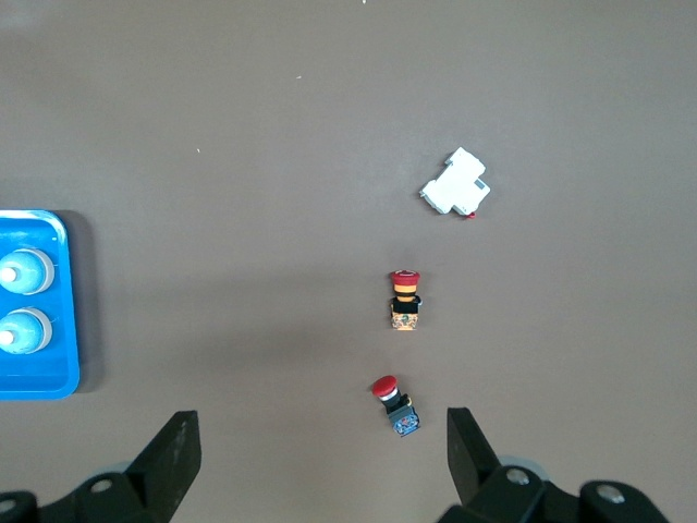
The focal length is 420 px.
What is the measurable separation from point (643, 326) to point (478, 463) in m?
0.60

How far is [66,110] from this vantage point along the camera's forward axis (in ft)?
1.86

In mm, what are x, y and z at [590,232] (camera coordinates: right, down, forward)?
(328, -42, 572)

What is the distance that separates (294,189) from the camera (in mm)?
574

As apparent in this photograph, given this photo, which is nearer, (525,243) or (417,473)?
(525,243)

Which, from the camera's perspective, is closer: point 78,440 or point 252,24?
point 252,24

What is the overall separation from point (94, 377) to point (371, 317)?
0.41m

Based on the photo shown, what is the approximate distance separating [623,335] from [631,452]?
6.97 inches

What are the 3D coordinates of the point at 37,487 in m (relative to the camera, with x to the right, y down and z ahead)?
(-0.473, 0.339, 0.632)

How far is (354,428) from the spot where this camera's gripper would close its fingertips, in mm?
483

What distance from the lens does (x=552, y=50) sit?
1.796ft

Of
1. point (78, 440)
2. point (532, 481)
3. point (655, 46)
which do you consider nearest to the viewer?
point (532, 481)

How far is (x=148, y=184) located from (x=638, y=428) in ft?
2.55

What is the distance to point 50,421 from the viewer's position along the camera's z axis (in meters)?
0.62

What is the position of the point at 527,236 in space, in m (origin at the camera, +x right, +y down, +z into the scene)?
(0.242, -0.036, 0.575)

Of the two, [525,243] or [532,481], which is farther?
[525,243]

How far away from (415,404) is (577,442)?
0.24m

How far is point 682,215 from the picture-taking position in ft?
1.86

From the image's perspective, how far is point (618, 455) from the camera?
0.61 m

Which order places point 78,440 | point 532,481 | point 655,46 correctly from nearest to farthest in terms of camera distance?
point 532,481
point 655,46
point 78,440

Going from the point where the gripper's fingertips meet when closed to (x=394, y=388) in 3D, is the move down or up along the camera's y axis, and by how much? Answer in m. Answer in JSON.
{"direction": "down", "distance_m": 0.112}

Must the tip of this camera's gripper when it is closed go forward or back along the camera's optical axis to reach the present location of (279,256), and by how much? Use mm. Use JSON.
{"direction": "forward", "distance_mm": 421}

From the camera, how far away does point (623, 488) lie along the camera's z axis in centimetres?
9.7

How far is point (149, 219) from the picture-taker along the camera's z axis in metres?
0.58

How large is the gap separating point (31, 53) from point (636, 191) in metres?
0.84

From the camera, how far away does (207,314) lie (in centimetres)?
59.6

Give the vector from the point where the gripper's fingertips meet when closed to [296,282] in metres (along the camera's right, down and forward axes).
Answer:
(-0.065, -0.033, 0.425)
